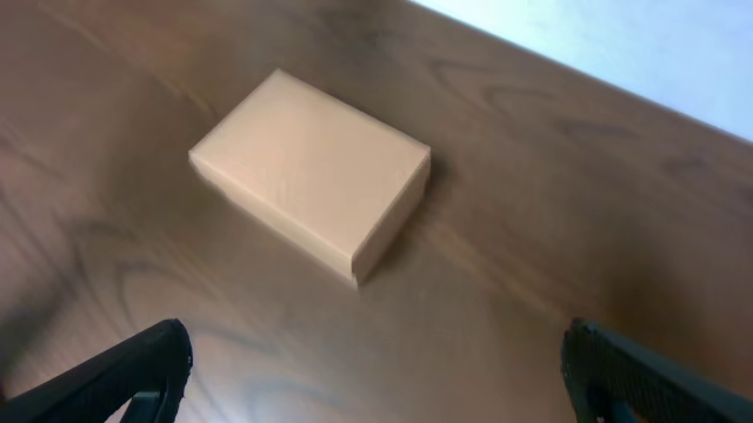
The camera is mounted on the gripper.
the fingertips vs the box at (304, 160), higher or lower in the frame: lower
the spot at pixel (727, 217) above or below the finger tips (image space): above
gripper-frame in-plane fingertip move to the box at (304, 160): left: 6.8 centimetres; down: 3.7 centimetres
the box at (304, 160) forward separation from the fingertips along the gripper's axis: 27.9 centimetres
